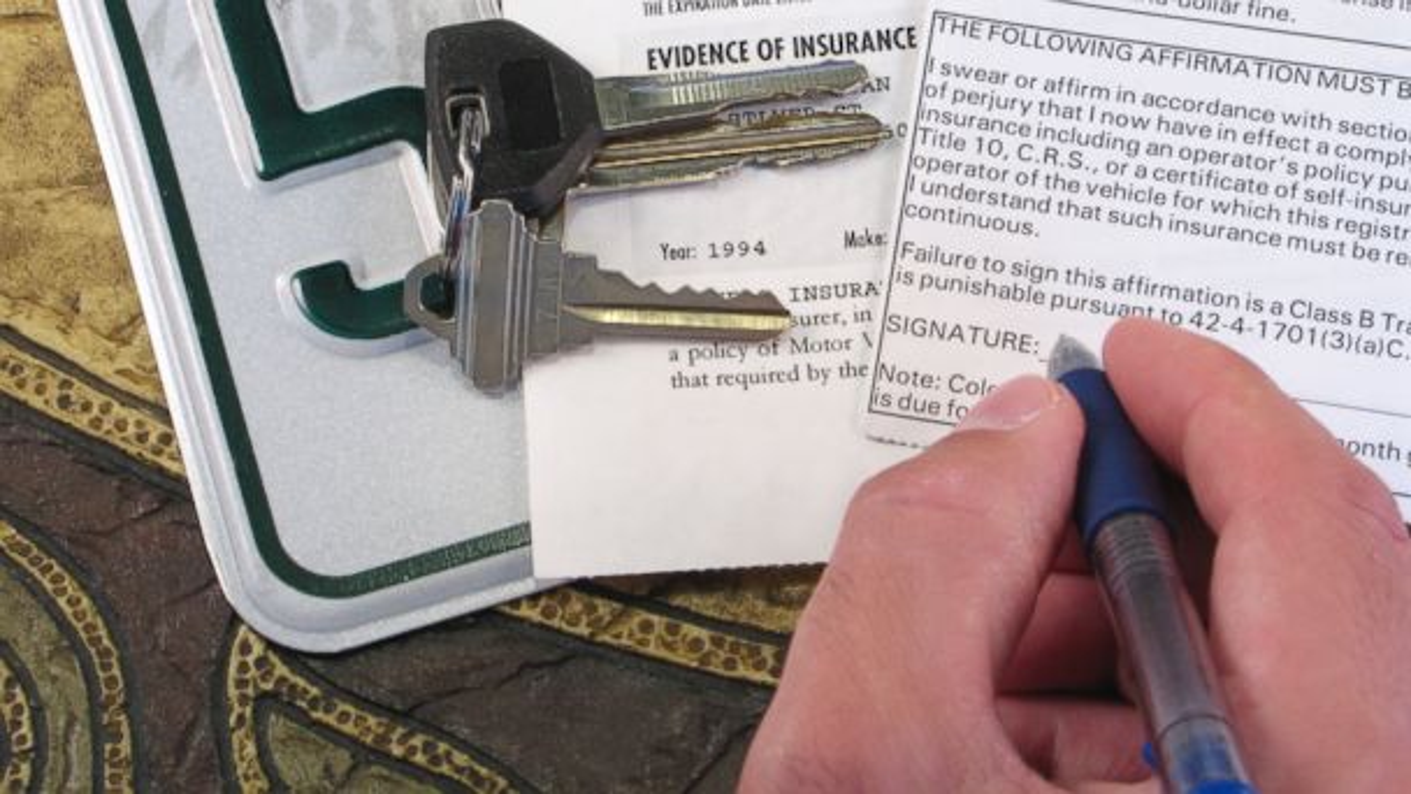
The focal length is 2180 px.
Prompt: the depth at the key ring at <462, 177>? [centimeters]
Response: 36.0 cm.

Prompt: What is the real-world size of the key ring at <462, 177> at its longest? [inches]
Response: 1.2 in, roughly.

